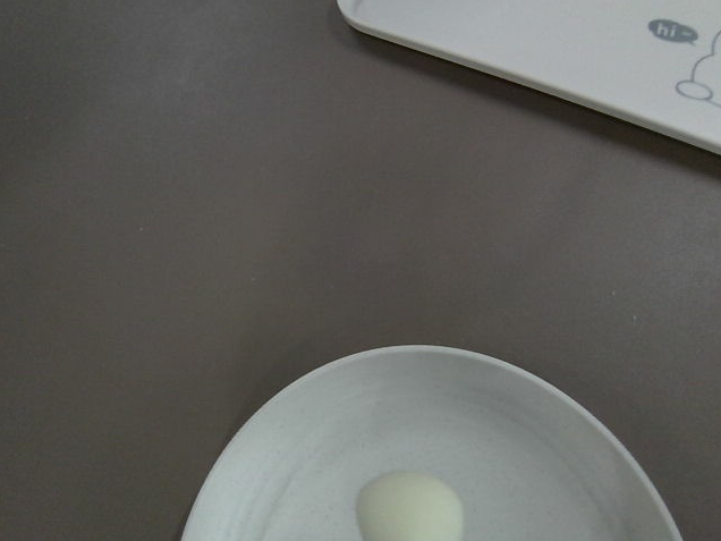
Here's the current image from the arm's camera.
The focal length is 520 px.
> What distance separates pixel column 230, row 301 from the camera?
0.269 m.
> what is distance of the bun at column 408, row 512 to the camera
0.215 m.
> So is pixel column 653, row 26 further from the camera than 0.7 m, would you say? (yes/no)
No.
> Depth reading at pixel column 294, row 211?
0.284 m.
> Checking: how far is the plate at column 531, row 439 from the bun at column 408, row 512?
0.059 m.
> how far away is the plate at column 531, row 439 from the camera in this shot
0.219 m.
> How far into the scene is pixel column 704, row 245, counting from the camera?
0.249 m.
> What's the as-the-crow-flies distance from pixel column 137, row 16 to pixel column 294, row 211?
0.198 m.
